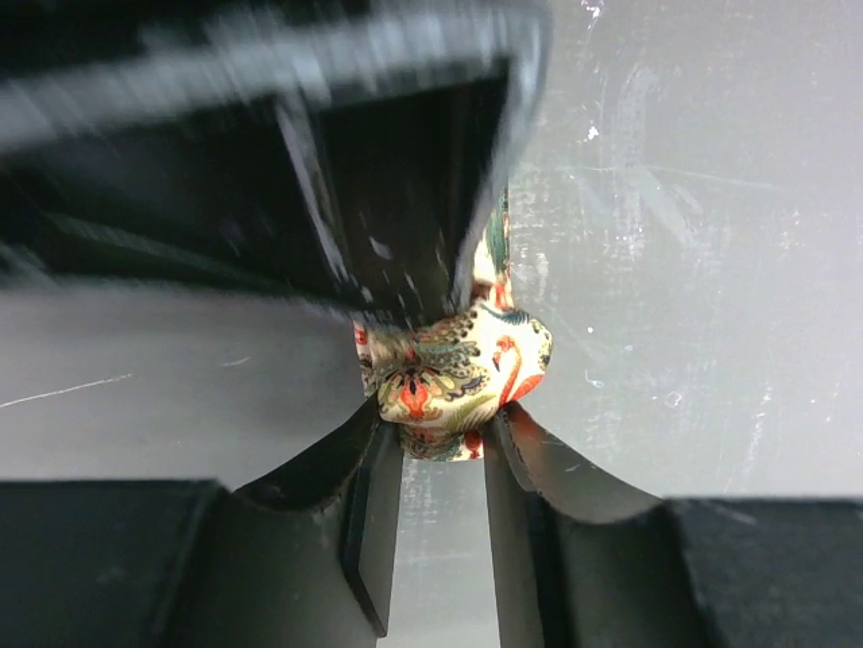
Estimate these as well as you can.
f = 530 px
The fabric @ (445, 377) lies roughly 36 mm from the fingertips.
